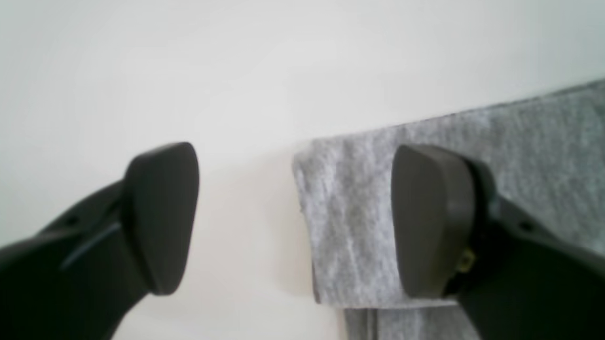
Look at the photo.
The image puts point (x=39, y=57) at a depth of 27.6 cm.
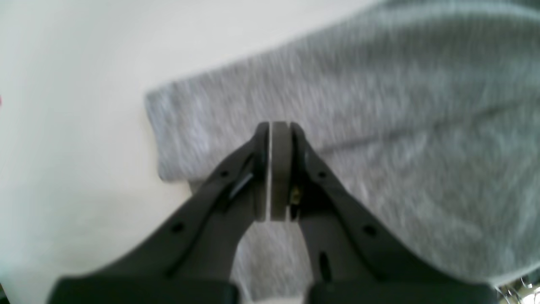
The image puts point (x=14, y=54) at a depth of 30.1 cm.
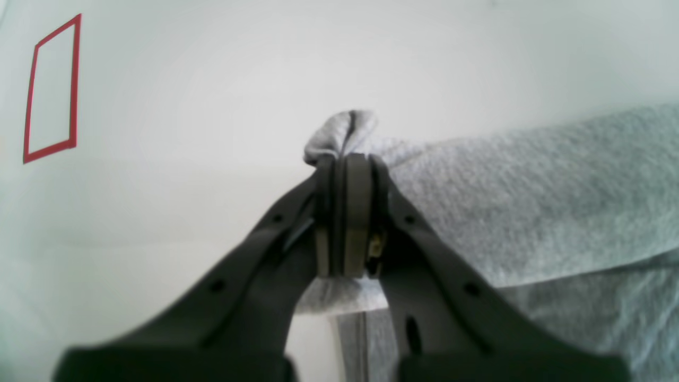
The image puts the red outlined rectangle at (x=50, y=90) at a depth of 33.6 cm.
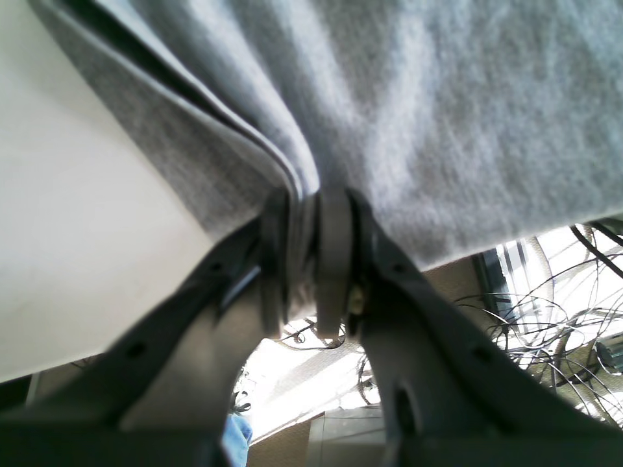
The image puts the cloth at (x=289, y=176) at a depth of 11.0 cm.
